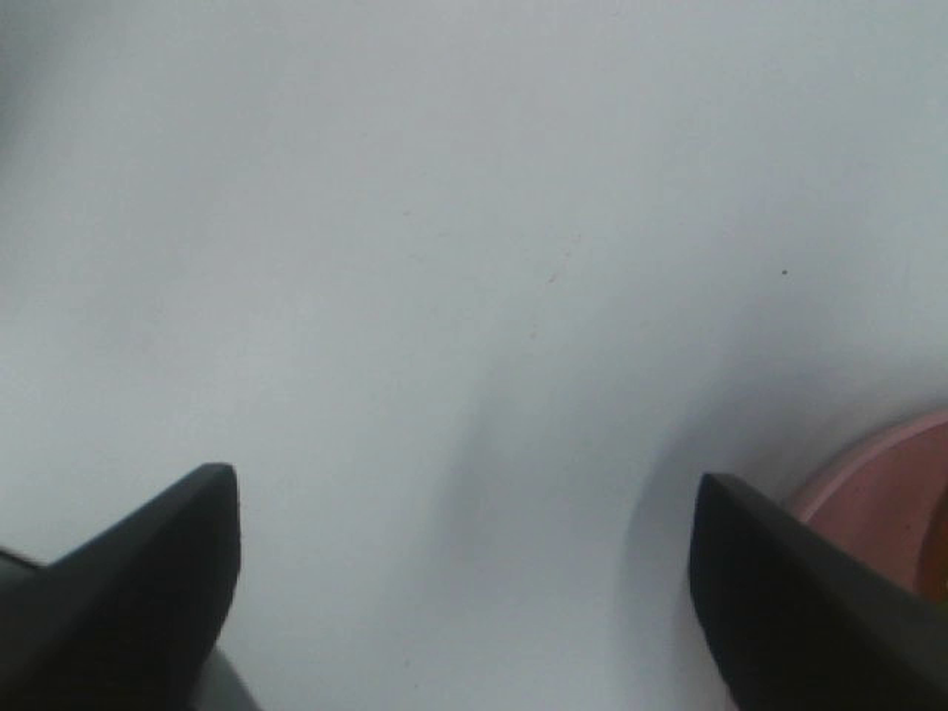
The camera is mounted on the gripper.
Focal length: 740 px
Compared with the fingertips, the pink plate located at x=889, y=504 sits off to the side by 140 millimeters to the right.
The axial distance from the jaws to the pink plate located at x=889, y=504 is 107 millimeters.
